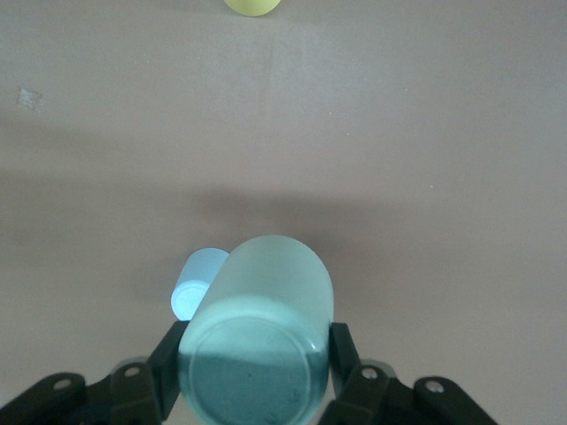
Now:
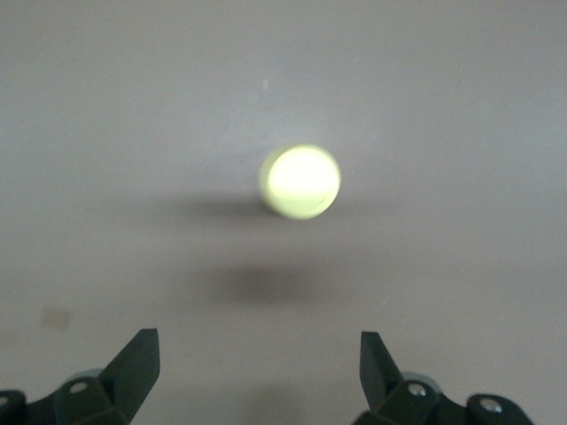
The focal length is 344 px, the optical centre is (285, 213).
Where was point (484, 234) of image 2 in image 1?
[426, 55]
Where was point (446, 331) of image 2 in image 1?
[380, 152]
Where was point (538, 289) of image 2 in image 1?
[474, 119]
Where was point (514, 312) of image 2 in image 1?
[448, 140]
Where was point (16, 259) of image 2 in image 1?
out of view
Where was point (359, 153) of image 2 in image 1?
out of view
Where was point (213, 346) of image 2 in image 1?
[163, 143]
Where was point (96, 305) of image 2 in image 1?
[59, 92]
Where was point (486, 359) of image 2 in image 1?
[417, 185]
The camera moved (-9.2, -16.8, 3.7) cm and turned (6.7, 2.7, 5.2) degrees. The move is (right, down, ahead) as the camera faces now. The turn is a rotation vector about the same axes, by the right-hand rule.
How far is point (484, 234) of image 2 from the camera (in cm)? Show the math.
In image 1: (426, 55)
Lens distortion: small
Without the rotation = (426, 55) rotated by (-6.7, -2.7, -5.2) degrees = (389, 93)
Shift in y = 93 − 234 = -141 px
Pixels from centre = 93 − 213 = -120 px
Depth = (focal length × move down − pixels from centre × move ahead) / shift = (344 × (-16.8) − (-120) × 3.7) / (-141) = (-5779.2 − (-444)) / (-141) = -5335.2 / (-141) = 37.8 cm
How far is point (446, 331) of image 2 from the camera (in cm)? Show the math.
In image 1: (380, 152)
Lens distortion: small
Without the rotation = (380, 152) rotated by (-6.7, -2.7, -5.2) degrees = (358, 186)
Shift in y = 186 − 331 = -145 px
Pixels from centre = 186 − 213 = -27 px
Depth = (focal length × move down − pixels from centre × move ahead) / shift = (344 × (-16.8) − (-27) × 3.7) / (-145) = (-5779.2 − (-99.9)) / (-145) = -5679.3 / (-145) = 39.2 cm
